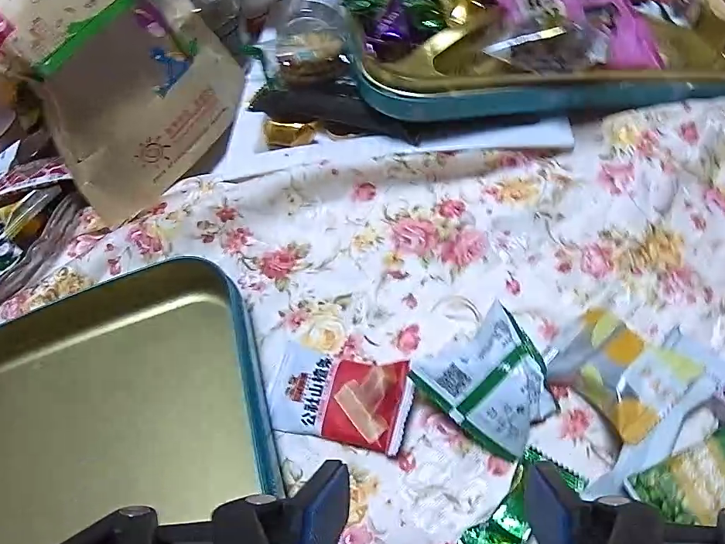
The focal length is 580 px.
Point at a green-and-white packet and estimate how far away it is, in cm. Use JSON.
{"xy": [486, 392], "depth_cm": 24.5}
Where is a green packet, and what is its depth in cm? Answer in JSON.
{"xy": [706, 468], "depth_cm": 21.8}
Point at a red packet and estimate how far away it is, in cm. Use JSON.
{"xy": [352, 403], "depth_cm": 26.3}
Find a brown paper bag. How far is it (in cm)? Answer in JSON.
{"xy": [120, 66], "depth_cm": 29.1}
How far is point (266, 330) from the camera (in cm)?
29.7
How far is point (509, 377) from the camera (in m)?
0.243
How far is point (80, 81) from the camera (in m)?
0.276
